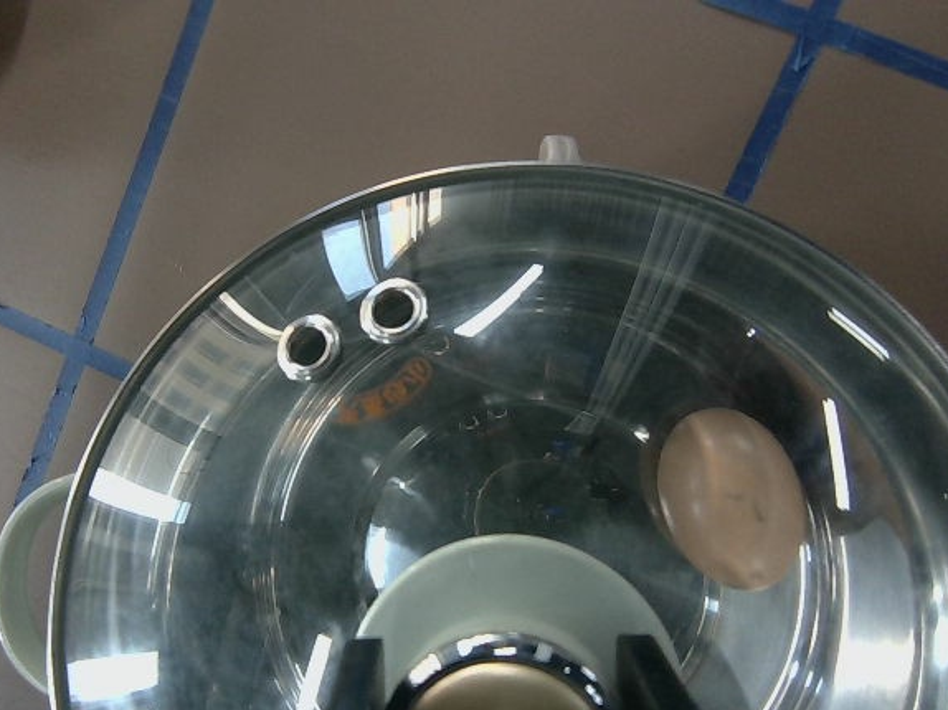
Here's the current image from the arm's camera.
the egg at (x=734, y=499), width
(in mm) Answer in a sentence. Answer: I'd put it at 46 mm.
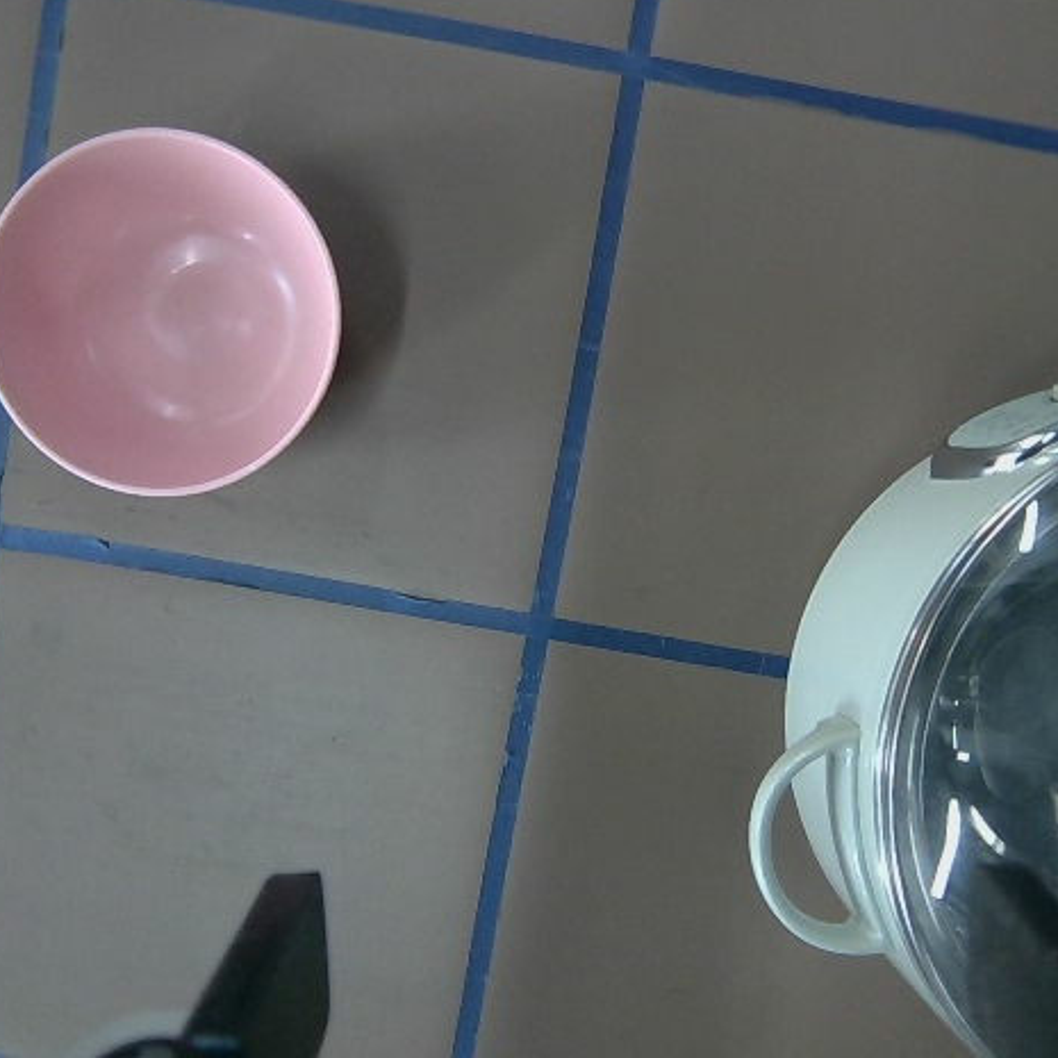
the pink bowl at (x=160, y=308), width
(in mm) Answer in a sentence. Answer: I'd put it at 134 mm.
